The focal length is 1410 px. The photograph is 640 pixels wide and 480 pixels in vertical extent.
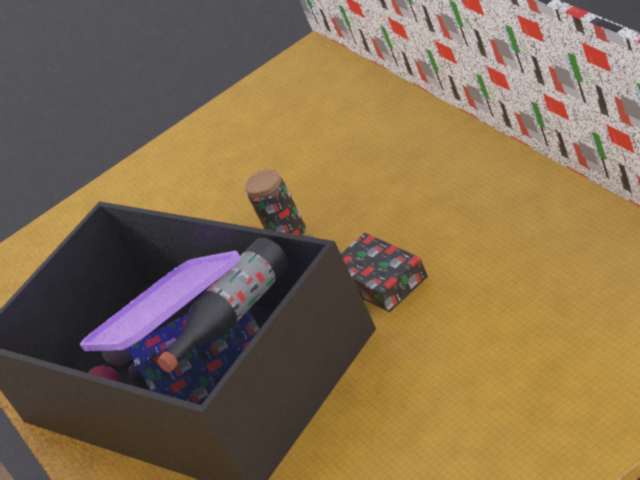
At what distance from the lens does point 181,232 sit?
2.687 m

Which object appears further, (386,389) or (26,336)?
(26,336)

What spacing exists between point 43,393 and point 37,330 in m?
0.188

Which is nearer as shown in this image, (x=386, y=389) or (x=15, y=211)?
(x=386, y=389)

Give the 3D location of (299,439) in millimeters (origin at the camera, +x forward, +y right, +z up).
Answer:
(2424, -35, -342)

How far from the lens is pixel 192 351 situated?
2.508 metres

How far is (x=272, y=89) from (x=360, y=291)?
85.4cm

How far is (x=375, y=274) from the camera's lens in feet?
8.519

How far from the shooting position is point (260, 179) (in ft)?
9.147

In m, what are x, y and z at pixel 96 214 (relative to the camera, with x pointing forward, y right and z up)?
(2.790, -0.442, 0.050)

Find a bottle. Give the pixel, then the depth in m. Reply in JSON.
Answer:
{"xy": [228, 299], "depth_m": 2.414}

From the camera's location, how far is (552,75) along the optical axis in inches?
99.52

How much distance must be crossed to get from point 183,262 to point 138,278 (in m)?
0.175

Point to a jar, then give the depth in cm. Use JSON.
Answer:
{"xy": [274, 203], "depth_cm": 277.5}

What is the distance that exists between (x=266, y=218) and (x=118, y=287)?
33.9cm

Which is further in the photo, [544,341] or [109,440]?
[109,440]

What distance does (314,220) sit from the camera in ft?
9.443

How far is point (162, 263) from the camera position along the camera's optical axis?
282.0 cm

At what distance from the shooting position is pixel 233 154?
124.95 inches
